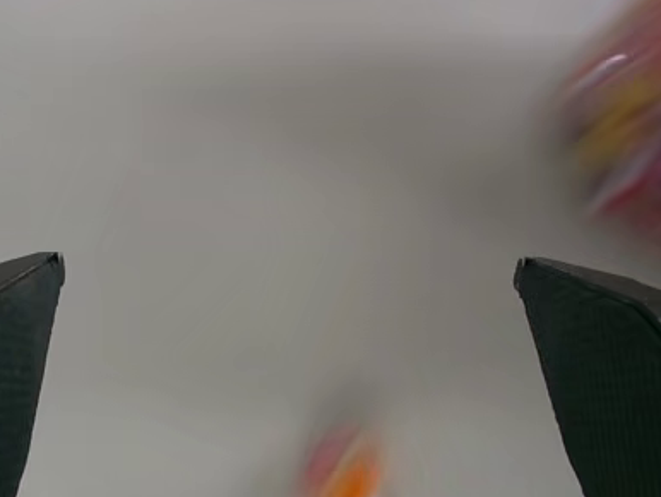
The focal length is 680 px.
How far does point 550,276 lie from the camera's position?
0.311 feet

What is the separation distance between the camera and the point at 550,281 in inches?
3.74

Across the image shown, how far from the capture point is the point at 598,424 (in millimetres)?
86

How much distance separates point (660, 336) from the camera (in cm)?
7.5

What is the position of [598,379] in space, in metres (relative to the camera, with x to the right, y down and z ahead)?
(0.032, 0.016, 0.086)

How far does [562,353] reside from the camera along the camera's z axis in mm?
94

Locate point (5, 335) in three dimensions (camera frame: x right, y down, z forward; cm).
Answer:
(-3.7, 1.0, 7.4)

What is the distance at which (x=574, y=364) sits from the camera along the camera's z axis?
0.091 metres

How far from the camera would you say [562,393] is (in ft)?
0.312

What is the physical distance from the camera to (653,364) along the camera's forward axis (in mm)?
76

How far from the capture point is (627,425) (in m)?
0.080
